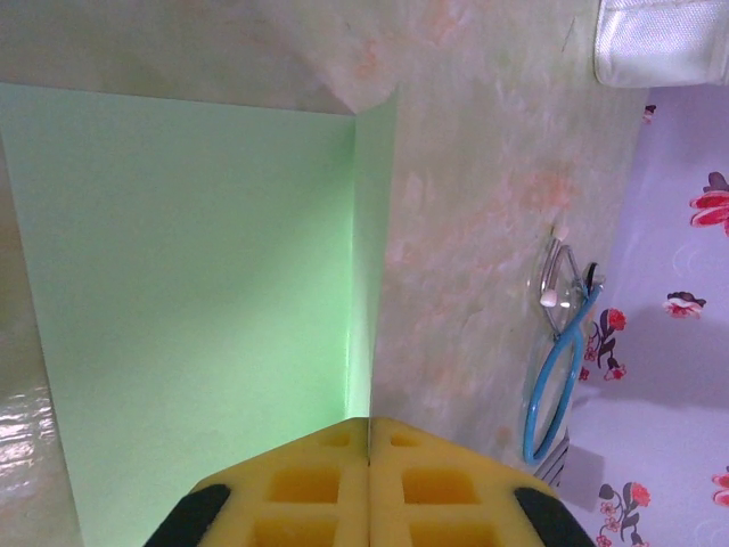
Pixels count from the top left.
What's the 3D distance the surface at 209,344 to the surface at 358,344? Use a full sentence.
The surface at 209,344 and the surface at 358,344 sit about 68 mm from each other.

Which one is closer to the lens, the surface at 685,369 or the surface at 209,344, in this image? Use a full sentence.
Comparing the surface at 685,369 and the surface at 209,344, the smaller distance from the camera belongs to the surface at 209,344.

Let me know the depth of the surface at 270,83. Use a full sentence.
The depth of the surface at 270,83 is 121 mm.

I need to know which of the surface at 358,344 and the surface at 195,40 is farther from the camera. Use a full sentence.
Between the surface at 358,344 and the surface at 195,40, the more distant from the lens is the surface at 358,344.

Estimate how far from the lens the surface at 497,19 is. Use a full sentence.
The surface at 497,19 lies at roughly 212 mm from the camera.

